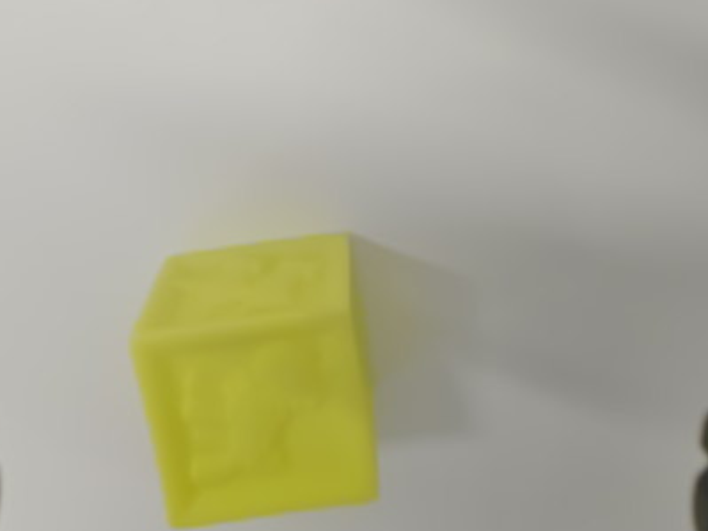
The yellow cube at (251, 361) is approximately 5.5 cm in width.
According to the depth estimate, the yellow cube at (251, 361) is 22.1 cm from the camera.
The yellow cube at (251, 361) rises 4.9 cm from the table.
